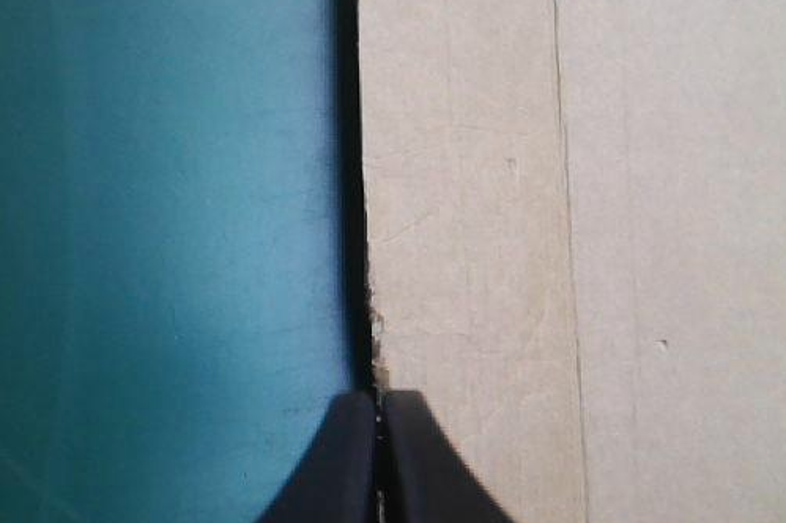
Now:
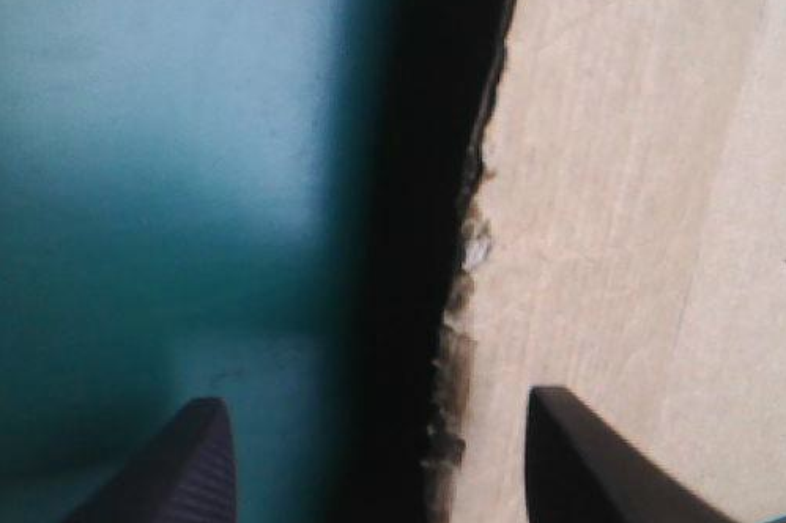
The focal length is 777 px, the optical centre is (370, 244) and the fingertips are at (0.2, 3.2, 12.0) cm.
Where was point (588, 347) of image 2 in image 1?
[474, 379]
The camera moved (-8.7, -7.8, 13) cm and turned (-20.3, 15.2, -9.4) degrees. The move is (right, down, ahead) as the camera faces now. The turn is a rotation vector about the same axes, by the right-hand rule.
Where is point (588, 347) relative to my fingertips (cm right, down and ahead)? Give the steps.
In image 1: (474, 379)
Lens distortion: small
Without the rotation = (474, 379) rotated by (20.3, -15.2, 9.4) degrees = (265, 98)
Parallax in x = 265 − 588 = -323 px
Pixels from centre = 265 − 370 = -105 px
Depth = (focal length × move right − pixels from centre × move ahead) ÷ parallax = (777 × (-8.7) − (-105) × 13) ÷ (-323) = (-6759.9 − (-1365)) ÷ (-323) = -5394.9 ÷ (-323) = 16.7 cm
Right of the camera = (x − centre x) × depth ÷ focal length = (588 − 370) × 16.7 ÷ 777 = 4.7 cm
Down from the camera = (y − centre y) × depth ÷ focal length = (347 − 244) × 16.7 ÷ 777 = 2.2 cm
Offset = (right, down, depth) − fingertips = (4.7, 2.2, 16.7) − (0.2, 3.2, 12.0) = (4.5, -1.0, 4.7) cm
Would the fingertips close on that exact spot? no
